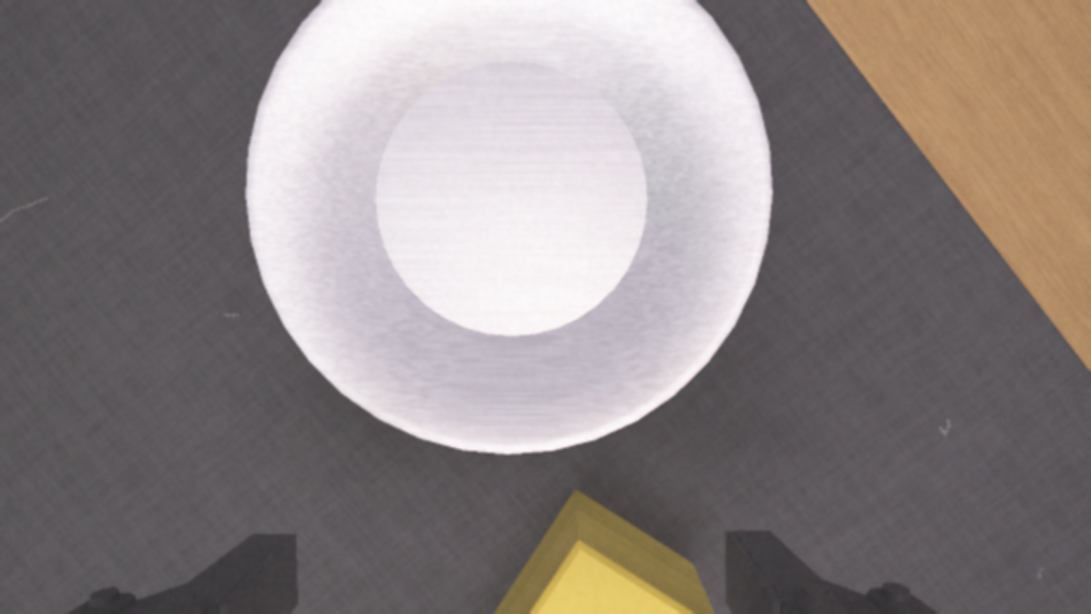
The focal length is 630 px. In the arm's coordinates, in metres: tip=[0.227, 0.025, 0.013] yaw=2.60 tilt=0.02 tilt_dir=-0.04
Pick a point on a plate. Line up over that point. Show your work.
Plate: pixel (508, 208)
Where the gripper would land: (524, 489)
Error right in the picture: about -0.004 m
Error up in the picture: about 0.091 m
Picture right, in the arm's axes = (cos(yaw), sin(yaw)) = (cos(2.60), sin(2.60)) = (-0.857, 0.516)
Picture up, in the arm's axes = (-sin(yaw), cos(yaw)) = (-0.516, -0.857)
Move = error right * picture right + error up * picture up = -0.004 * (-0.857, 0.516) + 0.091 * (-0.516, -0.857) = (-0.044, -0.080) m
New position = tip + move = (0.227, 0.025) + (-0.044, -0.080) = (0.183, -0.055) m
Distance to move = sqrt((-0.044)^2 + (-0.080)^2) = 0.091 m
Lined up before moving (within 0.02 m)? 0.091 >= 0.02, so no
